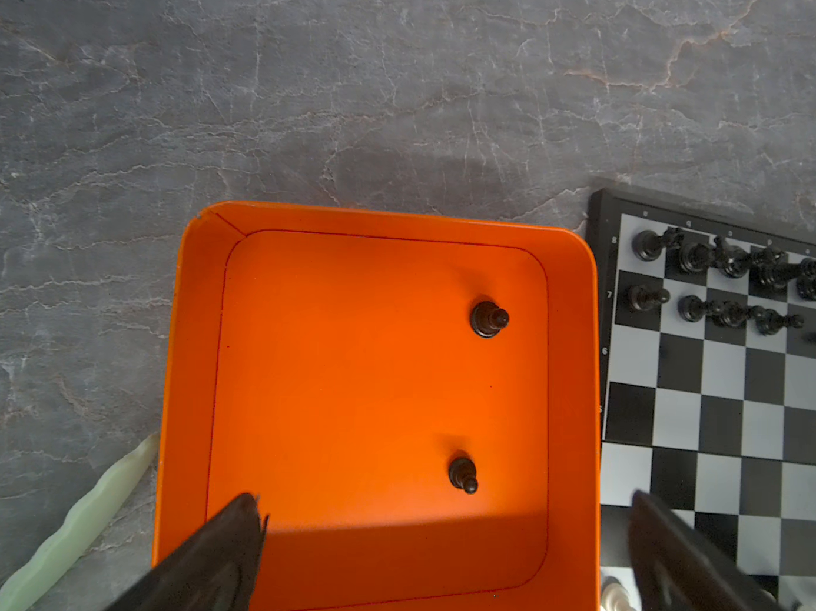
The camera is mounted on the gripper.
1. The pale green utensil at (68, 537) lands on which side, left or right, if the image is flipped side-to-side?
right
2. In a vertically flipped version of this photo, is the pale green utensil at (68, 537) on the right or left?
left
